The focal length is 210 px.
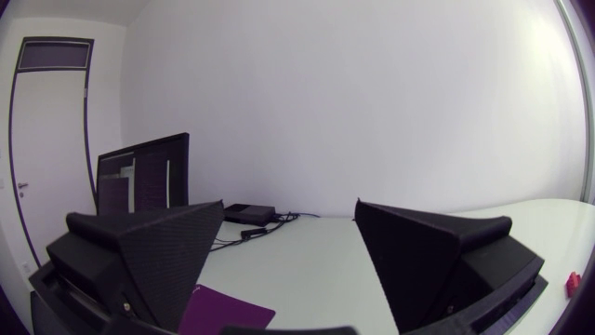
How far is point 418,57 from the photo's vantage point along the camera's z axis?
0.65m

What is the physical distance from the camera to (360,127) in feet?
2.60

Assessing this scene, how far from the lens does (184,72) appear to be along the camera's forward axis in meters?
1.19

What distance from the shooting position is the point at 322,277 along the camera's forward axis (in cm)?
48.0

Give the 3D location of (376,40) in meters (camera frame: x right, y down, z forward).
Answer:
(0.358, -0.443, 0.708)

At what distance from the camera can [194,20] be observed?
1114mm

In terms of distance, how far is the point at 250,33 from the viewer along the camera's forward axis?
37.33 inches

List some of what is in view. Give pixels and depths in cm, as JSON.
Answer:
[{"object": "purple mat", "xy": [228, 312], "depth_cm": 36.2}]

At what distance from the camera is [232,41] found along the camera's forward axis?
100.1cm

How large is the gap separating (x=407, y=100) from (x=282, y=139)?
56.1 cm

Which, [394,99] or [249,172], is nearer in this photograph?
[394,99]

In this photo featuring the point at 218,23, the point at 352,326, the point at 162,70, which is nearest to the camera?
the point at 352,326

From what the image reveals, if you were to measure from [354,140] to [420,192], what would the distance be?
34.8 centimetres

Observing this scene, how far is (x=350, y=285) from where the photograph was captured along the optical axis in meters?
0.43

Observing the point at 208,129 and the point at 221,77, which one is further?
the point at 208,129

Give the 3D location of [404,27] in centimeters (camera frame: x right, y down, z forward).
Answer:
(47.2, -49.7, 64.6)

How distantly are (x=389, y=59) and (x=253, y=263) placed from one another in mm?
875

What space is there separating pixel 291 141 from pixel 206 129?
0.53m
